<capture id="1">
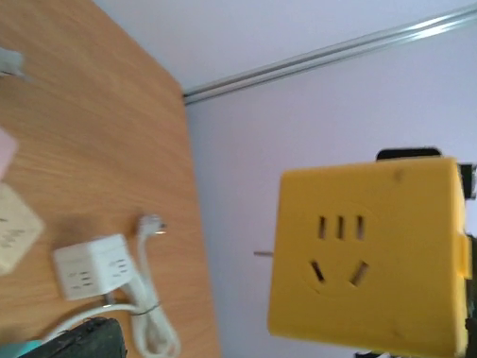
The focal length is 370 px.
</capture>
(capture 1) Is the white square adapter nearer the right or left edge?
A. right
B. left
B

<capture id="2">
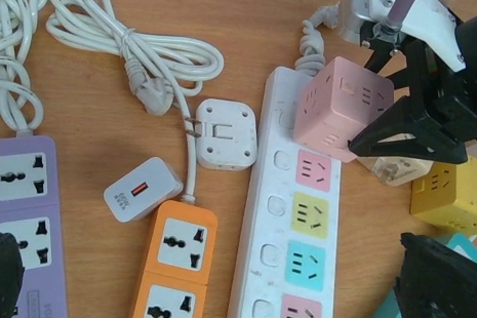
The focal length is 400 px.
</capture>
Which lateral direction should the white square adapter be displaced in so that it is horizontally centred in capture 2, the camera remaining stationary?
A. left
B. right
B

